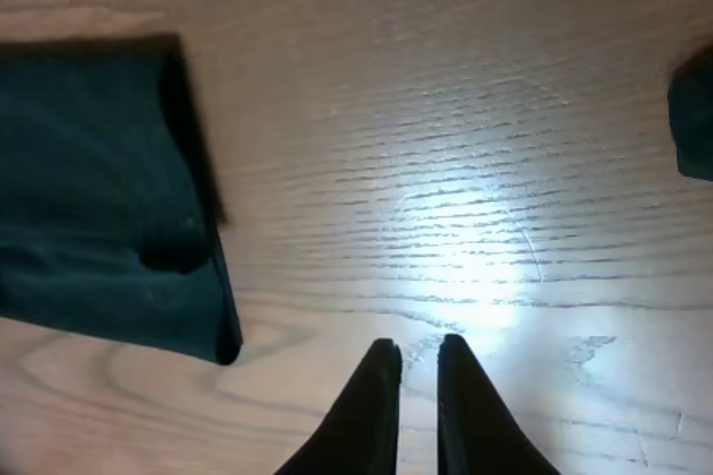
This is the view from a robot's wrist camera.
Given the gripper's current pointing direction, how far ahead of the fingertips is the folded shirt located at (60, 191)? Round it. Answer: 19 centimetres
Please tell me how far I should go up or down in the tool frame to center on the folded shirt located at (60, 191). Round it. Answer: 5 centimetres down
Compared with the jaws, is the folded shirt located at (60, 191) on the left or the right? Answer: left
